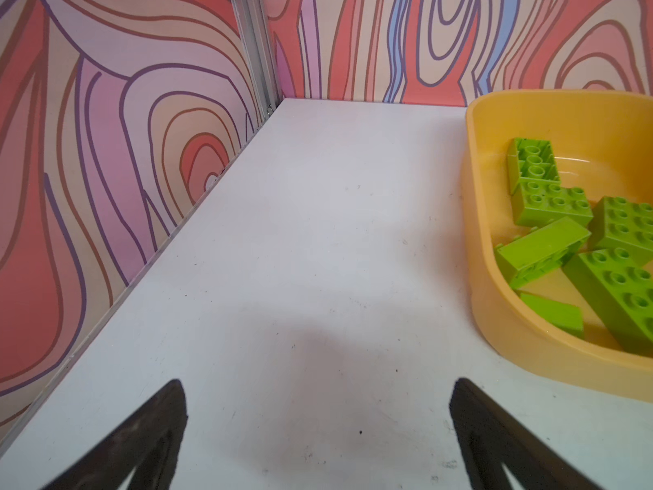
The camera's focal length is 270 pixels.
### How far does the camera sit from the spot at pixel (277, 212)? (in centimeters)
Approximately 29.3 centimeters.

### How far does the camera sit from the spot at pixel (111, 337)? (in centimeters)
Approximately 22.2 centimeters.

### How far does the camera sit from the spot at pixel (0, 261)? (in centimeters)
Approximately 20.7 centimeters.

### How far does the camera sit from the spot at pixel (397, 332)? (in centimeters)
Approximately 20.4 centimeters.

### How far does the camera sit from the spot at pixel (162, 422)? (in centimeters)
Approximately 8.4 centimeters.

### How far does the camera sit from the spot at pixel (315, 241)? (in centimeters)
Approximately 26.3 centimeters.

